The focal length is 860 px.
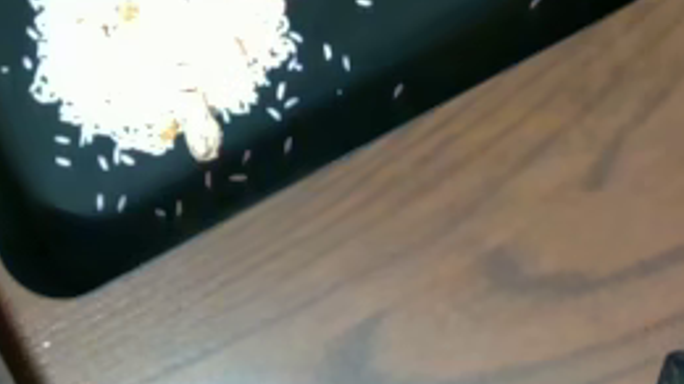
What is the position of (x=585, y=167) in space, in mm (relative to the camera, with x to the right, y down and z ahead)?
(95, -11, 357)

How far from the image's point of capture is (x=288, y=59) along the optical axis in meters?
0.343

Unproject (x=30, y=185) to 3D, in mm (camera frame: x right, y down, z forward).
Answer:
(-129, -2, 340)

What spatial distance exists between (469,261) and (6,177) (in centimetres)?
19.0

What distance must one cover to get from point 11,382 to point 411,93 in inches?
7.83

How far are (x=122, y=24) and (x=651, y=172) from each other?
22.0 centimetres

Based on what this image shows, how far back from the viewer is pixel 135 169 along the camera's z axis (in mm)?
342

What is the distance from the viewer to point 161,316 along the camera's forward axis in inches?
13.69

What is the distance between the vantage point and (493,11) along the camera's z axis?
0.350 m

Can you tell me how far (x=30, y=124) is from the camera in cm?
33.9

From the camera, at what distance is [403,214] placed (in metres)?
0.353

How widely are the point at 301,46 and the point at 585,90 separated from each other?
115 mm

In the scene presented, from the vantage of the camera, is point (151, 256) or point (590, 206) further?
point (590, 206)

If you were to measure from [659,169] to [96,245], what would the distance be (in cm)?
22.8

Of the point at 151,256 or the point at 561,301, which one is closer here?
the point at 151,256

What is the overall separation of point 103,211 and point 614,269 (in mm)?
206

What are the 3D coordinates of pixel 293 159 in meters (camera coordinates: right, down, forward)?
(-0.020, -0.014, 0.345)

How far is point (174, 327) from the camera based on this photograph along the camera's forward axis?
348mm

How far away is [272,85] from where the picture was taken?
34.3cm

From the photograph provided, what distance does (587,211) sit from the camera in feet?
1.176
